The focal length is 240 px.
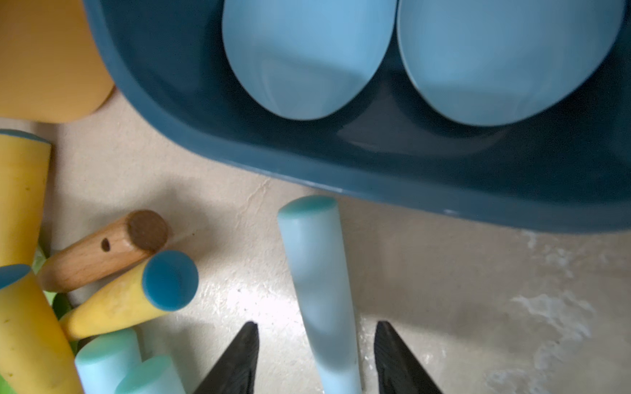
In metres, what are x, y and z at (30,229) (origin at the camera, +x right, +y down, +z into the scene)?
(-0.165, 0.018, 0.141)

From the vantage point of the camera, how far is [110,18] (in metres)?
0.066

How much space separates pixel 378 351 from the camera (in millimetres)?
89

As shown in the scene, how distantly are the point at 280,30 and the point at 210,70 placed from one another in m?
0.033

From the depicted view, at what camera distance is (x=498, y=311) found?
0.365 feet

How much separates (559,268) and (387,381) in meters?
0.092

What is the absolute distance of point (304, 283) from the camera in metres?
0.099

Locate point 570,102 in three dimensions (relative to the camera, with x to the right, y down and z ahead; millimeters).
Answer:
(91, -32, 88)

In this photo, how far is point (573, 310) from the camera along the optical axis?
4.15 inches

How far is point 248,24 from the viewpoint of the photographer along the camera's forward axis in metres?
0.103

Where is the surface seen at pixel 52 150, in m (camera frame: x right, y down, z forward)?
(-0.165, -0.027, 0.153)

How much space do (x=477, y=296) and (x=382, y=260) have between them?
1.79 inches

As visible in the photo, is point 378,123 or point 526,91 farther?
point 378,123

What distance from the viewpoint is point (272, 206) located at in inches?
5.12

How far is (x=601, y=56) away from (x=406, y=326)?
12.1 centimetres

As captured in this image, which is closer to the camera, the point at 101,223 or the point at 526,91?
the point at 526,91

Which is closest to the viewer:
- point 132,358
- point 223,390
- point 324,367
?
point 223,390

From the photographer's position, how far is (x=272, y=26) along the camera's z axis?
0.103 metres

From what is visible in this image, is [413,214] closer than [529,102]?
No

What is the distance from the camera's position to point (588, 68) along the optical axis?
8.1 cm

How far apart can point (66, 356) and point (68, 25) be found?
156 millimetres

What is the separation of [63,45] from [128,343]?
0.142 meters

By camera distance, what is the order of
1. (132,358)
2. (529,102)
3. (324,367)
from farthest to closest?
(132,358), (324,367), (529,102)
